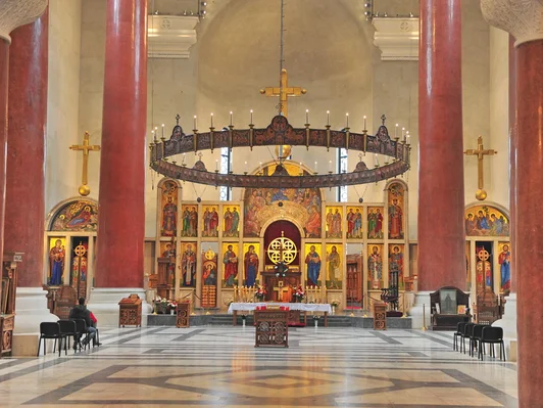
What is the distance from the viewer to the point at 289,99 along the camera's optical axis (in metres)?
35.7

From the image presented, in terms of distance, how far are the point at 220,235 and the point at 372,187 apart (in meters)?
7.71

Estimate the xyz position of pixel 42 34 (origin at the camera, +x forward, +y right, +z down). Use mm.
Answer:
(14557, -4054, -2998)

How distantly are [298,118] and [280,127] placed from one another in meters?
17.7

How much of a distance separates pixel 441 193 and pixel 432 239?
4.03 ft

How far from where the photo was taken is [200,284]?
93.4 ft

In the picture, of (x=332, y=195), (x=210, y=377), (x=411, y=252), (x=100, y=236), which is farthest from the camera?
(x=332, y=195)

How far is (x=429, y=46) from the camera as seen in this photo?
71.5ft

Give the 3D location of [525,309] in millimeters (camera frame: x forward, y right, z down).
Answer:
(7845, 2444, 1013)

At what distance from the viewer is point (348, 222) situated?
94.6 feet

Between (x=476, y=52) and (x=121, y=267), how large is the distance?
58.3ft

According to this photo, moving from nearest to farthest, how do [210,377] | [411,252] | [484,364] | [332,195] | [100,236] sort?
[210,377]
[484,364]
[100,236]
[411,252]
[332,195]

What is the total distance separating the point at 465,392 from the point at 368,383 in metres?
1.25

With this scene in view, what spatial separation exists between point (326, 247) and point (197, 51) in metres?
9.95

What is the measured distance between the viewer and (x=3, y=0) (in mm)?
8298

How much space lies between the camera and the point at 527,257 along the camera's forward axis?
7790 mm

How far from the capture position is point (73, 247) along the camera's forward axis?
93.6 ft

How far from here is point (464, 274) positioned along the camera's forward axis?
70.5 feet

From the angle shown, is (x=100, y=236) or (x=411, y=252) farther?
(x=411, y=252)

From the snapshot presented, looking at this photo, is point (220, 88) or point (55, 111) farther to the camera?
point (220, 88)

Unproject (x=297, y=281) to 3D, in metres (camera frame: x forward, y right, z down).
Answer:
(29.08, 0.93, 2.76)

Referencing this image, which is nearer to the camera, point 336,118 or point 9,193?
point 9,193

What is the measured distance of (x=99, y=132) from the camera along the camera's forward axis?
1247 inches
